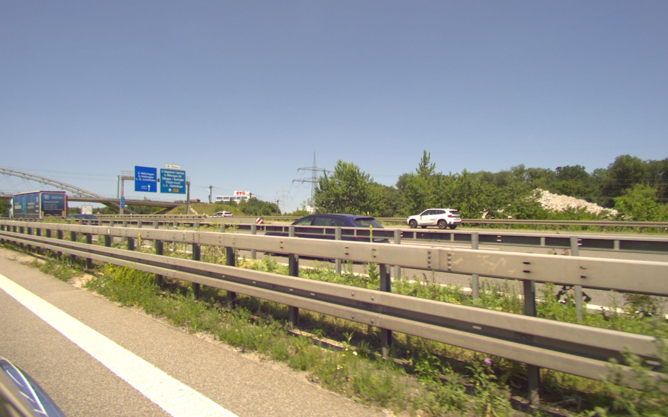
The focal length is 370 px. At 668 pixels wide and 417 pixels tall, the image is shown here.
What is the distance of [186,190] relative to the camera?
7412cm

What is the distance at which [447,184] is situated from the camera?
122 feet

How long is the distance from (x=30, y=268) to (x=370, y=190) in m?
39.7

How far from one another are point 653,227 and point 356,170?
30.2 meters

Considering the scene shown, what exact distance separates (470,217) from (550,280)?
88.0ft

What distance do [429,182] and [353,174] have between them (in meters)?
11.0

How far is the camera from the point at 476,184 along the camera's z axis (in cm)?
3495

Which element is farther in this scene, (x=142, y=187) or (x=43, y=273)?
(x=142, y=187)

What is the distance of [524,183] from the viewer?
111 ft

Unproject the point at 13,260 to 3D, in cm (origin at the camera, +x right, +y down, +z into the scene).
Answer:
(-1070, 167, 1209)

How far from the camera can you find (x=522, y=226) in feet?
104

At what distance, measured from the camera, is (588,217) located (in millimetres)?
28774

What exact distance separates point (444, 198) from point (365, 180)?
1221cm

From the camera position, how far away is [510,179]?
34.2 m

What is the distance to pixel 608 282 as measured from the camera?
241cm

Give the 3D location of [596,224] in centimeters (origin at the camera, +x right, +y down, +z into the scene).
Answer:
(1731, 105, 2493)

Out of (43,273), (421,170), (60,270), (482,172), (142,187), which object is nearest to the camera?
(43,273)

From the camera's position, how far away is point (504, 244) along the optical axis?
5401mm

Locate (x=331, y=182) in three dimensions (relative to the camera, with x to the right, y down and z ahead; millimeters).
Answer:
(-316, -3633, 51851)

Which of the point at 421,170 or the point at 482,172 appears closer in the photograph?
the point at 482,172

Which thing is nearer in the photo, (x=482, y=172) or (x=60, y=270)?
(x=60, y=270)

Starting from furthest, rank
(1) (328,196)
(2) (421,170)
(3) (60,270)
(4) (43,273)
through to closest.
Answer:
(2) (421,170) > (1) (328,196) > (3) (60,270) > (4) (43,273)

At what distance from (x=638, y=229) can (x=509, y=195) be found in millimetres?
10795
